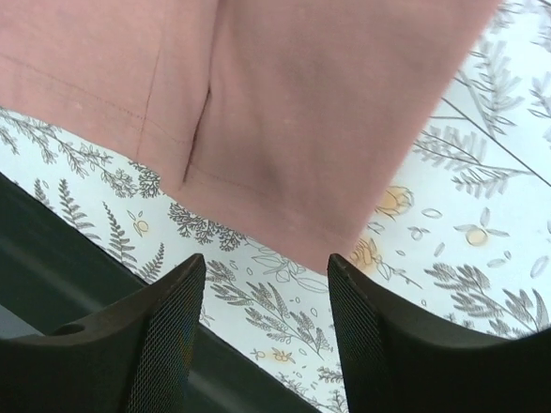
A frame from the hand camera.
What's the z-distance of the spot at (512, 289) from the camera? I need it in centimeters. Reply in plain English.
It's about 19.4 cm away.

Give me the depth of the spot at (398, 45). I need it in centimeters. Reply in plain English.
The spot at (398, 45) sits about 15.2 cm away.

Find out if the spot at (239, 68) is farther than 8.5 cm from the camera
yes

